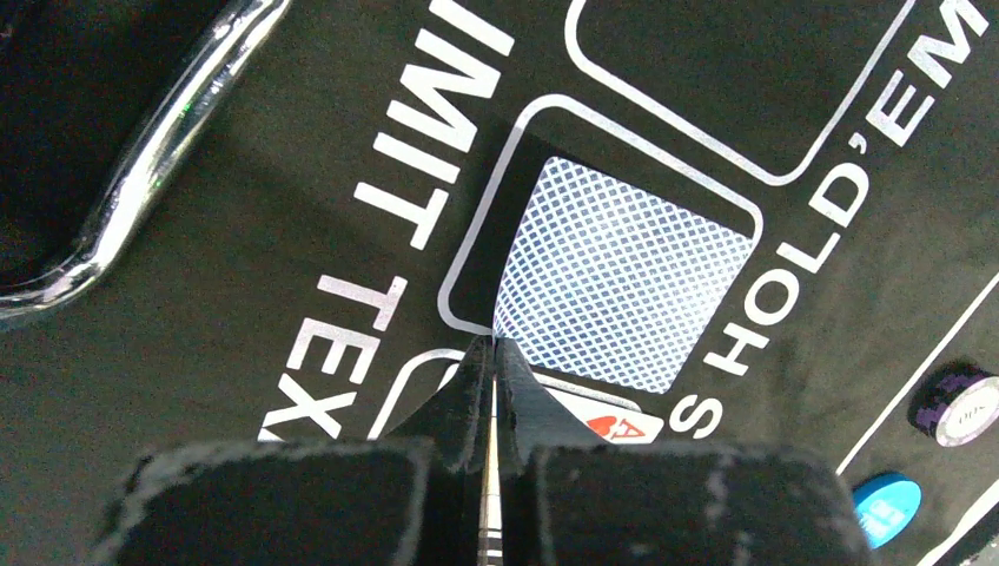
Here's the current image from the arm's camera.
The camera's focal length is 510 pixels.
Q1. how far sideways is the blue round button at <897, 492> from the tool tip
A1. 20.0 centimetres to the right.

